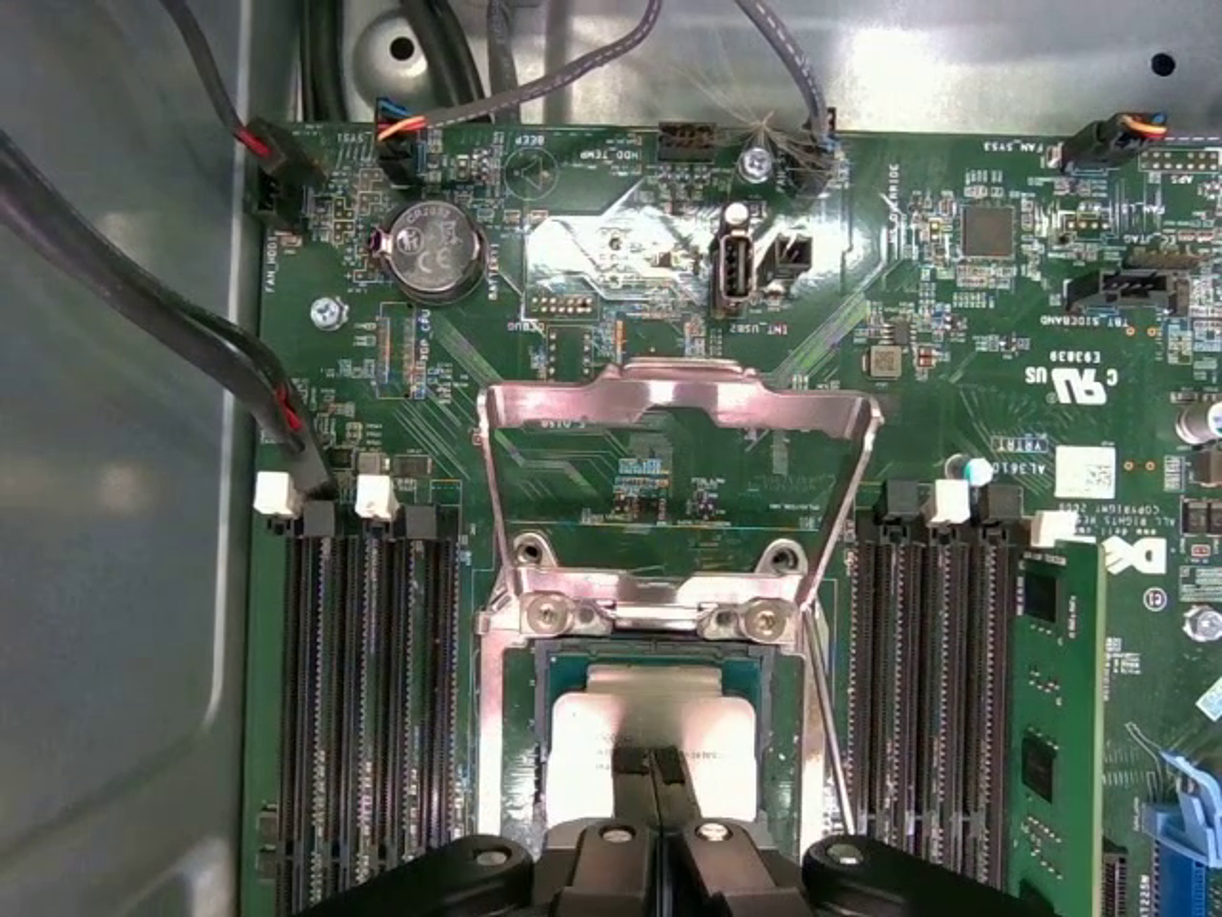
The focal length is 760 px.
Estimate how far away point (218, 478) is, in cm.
15.8
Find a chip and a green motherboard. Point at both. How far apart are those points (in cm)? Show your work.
Chip: at (986, 224), depth ≈ 16.6 cm
Green motherboard: at (1016, 679), depth ≈ 15.8 cm
Offset in the image plane ≈ 9.8 cm
Depth offset = 16.6 - 15.8 = 0.8 cm
Distance = √(offset in the image plane² + depth offset²) = √(9.8² + 0.8²) = 9.8 cm
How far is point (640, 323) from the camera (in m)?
0.167
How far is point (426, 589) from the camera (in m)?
0.164
